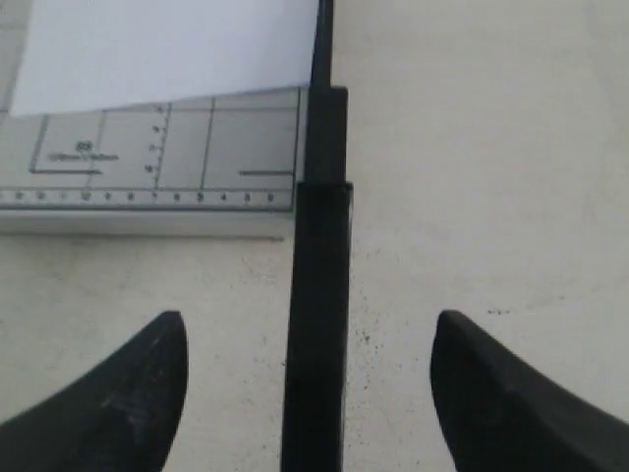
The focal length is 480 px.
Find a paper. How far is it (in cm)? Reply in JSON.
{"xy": [99, 54], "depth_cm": 23.8}
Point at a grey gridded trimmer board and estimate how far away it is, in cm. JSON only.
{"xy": [208, 166], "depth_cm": 21.1}
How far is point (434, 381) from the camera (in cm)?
11.5
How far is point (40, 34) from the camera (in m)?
0.25
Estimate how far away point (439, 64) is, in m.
0.26
